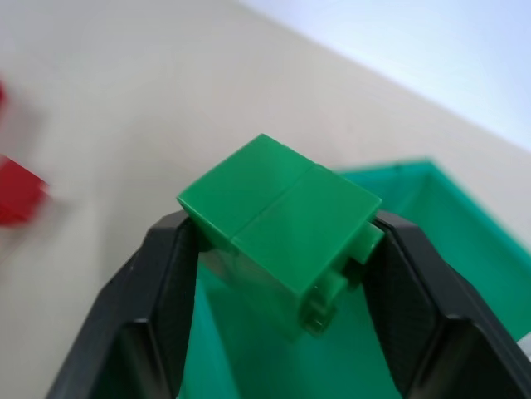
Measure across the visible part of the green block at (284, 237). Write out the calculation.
Real span ≈ 4.4 cm
Endpoints: (194, 183), (341, 272)
Span in the image = √((341 − 194)² + (272 − 183)²) = 172 px
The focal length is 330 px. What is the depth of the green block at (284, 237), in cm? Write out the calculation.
Distance = focal length × real span ÷ span in the image = 330 × 4.4 ÷ 172 = 8.4 cm
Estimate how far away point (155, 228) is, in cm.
8.2
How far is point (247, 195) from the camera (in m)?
0.085
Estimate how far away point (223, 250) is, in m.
0.084
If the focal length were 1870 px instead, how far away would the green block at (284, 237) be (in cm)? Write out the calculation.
Distance = focal length × real span ÷ span in the image = 1870 × 4.4 ÷ 172 = 47.8 cm
